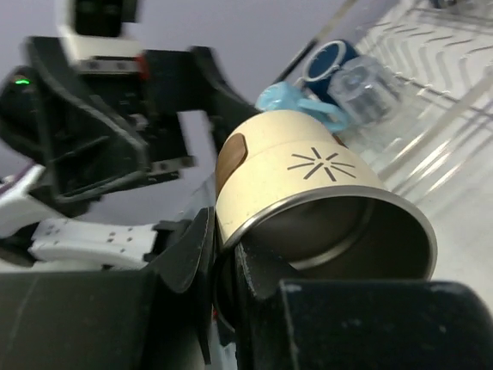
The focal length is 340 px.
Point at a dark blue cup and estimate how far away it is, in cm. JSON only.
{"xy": [330, 58], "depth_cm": 46.8}
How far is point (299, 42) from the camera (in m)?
0.67
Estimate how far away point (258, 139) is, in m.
0.14
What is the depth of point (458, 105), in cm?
29.1
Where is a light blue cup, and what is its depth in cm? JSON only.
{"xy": [282, 96], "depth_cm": 46.3}
